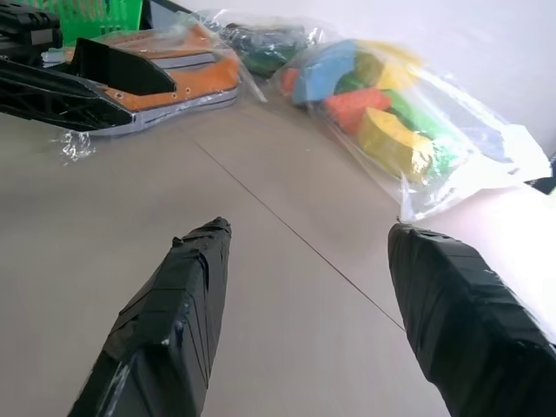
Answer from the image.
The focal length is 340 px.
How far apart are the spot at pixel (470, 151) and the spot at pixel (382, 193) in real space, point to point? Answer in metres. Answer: 0.120
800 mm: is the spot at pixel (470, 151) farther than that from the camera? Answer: No.
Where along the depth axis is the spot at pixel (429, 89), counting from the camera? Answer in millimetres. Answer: 468
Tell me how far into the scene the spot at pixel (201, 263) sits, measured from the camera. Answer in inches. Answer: 2.8
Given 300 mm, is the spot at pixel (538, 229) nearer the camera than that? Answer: No.
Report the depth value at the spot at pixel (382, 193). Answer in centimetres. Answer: 41.3
